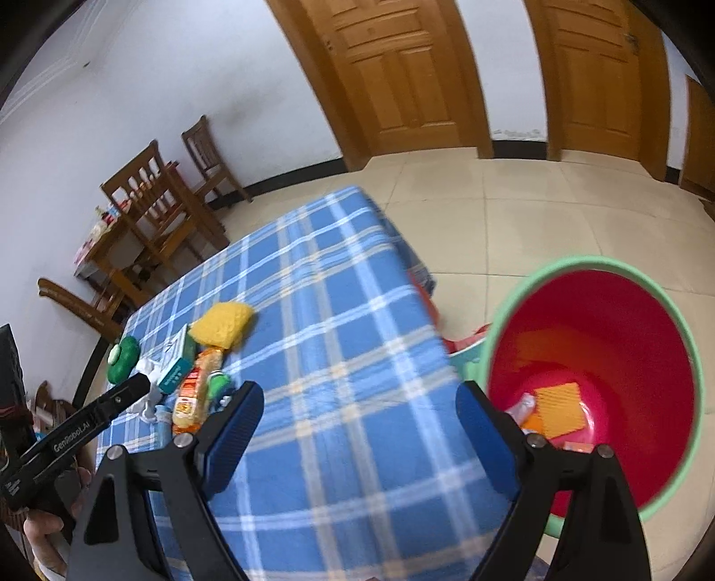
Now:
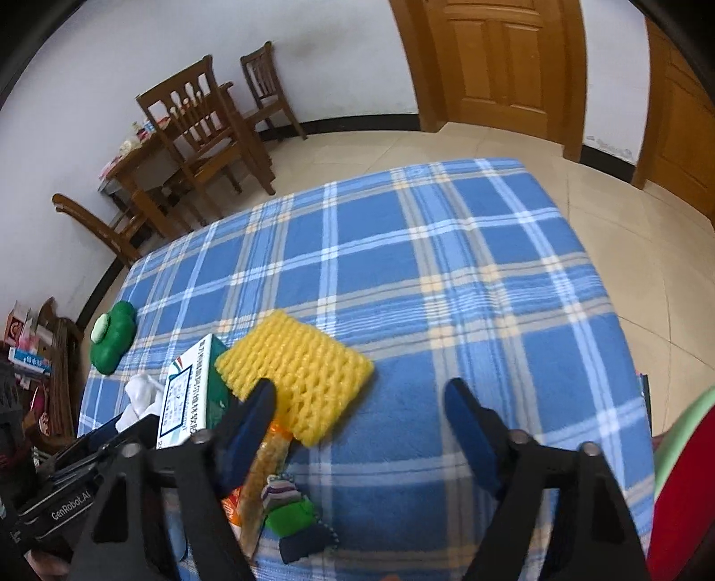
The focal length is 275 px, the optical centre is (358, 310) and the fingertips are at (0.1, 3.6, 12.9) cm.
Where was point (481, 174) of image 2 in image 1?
[326, 204]
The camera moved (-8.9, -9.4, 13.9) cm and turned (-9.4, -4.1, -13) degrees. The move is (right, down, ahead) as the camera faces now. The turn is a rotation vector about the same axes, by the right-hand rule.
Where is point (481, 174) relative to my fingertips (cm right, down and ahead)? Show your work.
Match in image 1: (326, 204)
Lens distortion: too large to triangulate
Estimated depth ≈ 21.1 cm
Right of the camera ≈ 11.3 cm
Down from the camera ≈ -12.5 cm
Offset = (right, down, depth) - fingertips = (11.3, -12.5, 21.1) - (0.1, 3.6, 12.9) = (11.2, -16.1, 8.2) cm
Is that point where the fingertips would close? no
